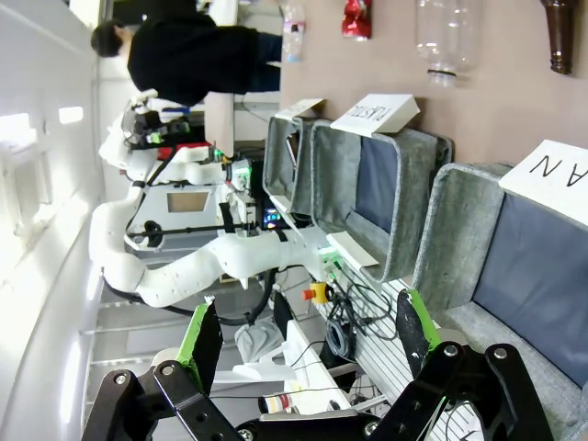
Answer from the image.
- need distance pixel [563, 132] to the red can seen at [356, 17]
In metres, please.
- 0.440 m
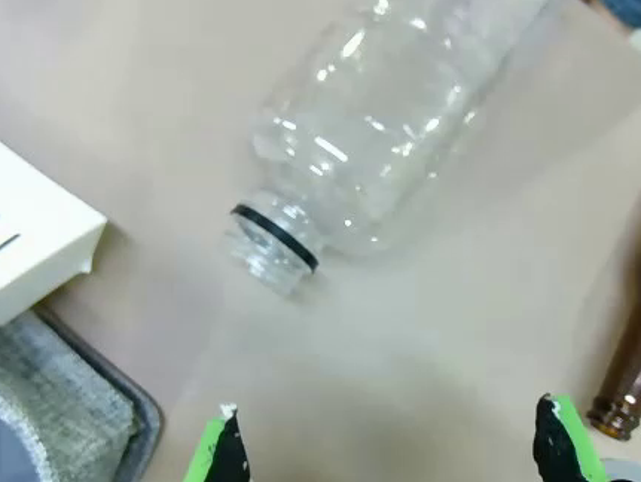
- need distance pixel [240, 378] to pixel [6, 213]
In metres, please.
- 0.129 m
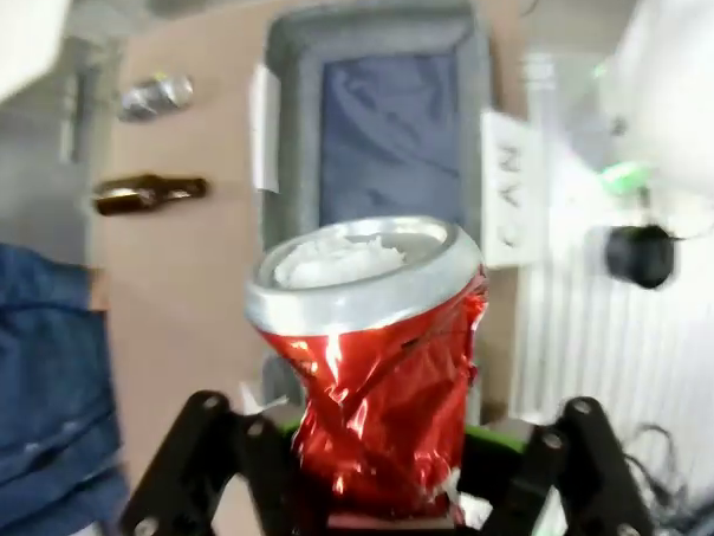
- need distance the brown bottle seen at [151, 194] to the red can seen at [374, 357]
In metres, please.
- 0.523 m
